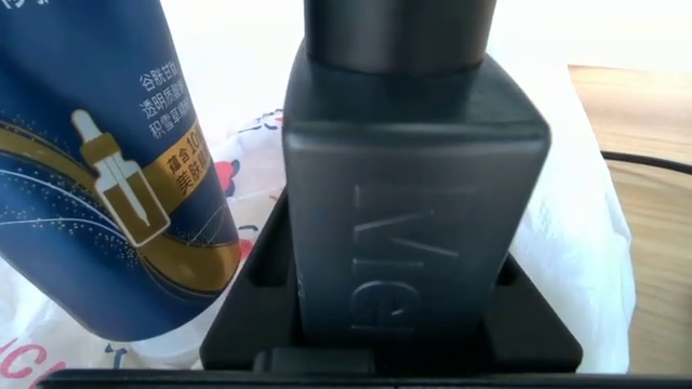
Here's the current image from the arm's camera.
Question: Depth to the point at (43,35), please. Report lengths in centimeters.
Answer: That's 7.2 centimeters.

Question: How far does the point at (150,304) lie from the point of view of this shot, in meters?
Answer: Maybe 0.103 meters.

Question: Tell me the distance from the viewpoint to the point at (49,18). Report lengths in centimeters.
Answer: Around 7.3 centimeters.

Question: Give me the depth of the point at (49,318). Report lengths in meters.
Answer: About 0.126 meters from the camera.

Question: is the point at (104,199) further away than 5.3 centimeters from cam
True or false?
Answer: True

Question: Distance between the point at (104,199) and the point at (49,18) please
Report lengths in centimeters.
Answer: The distance is about 4.0 centimeters.

